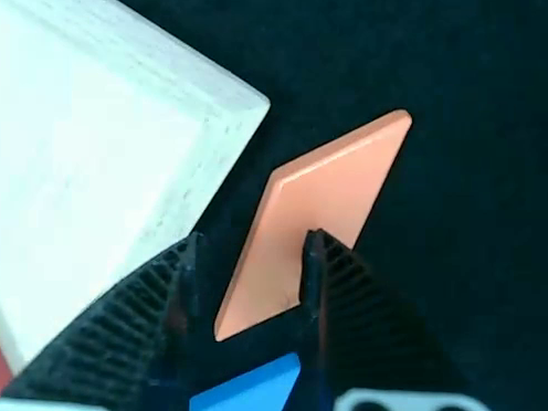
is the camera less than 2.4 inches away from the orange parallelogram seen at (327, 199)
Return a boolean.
False
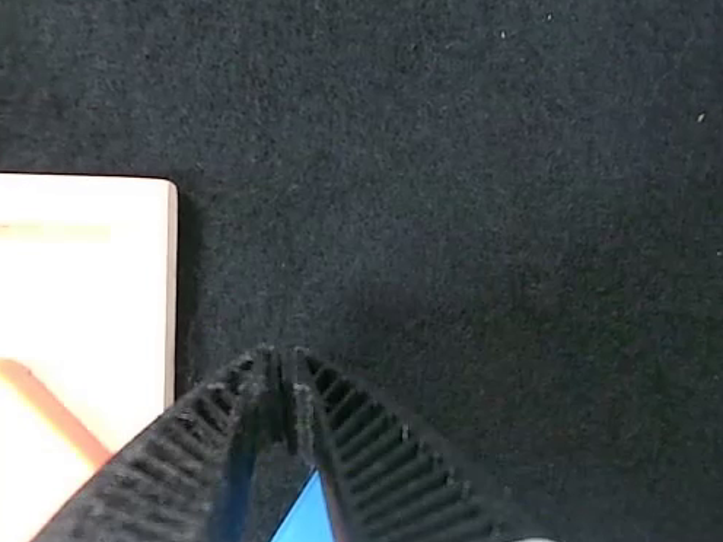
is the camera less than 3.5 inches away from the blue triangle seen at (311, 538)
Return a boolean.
False
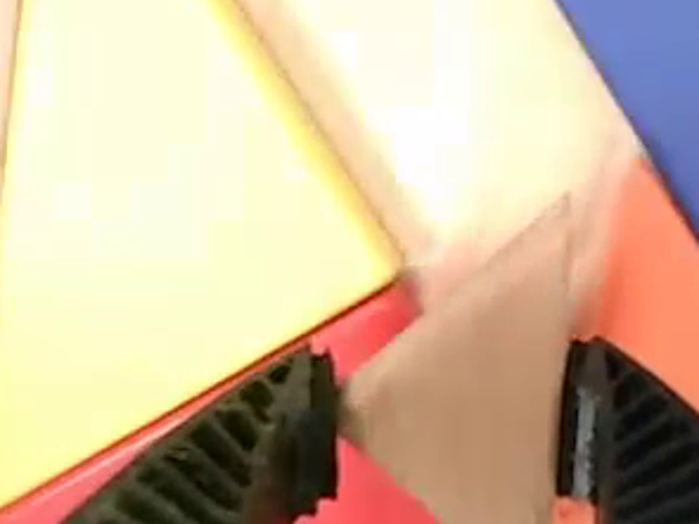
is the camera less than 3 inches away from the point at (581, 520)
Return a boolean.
False
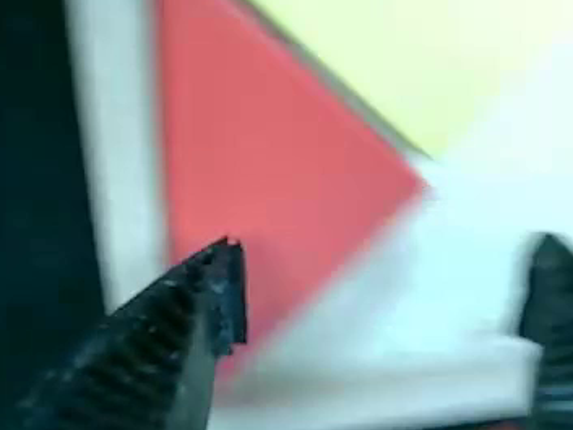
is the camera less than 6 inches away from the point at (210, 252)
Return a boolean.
True
